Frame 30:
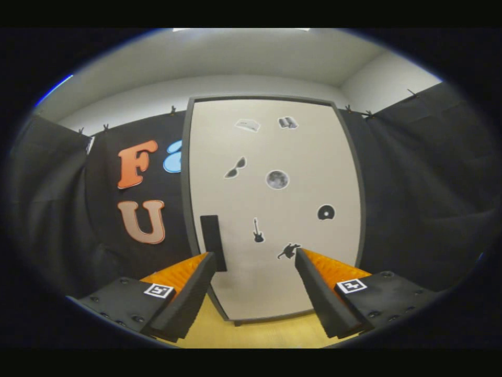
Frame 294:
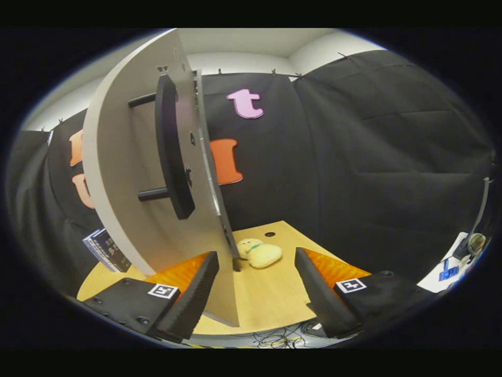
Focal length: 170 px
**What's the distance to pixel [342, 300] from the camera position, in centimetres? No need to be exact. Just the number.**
7

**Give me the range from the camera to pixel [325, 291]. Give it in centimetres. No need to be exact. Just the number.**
8

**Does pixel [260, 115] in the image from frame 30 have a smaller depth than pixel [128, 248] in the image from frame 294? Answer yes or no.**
no

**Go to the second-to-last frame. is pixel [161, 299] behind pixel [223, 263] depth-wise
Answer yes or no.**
no

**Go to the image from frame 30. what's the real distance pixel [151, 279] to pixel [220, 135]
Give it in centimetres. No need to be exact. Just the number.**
33

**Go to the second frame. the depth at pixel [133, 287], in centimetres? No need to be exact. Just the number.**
7

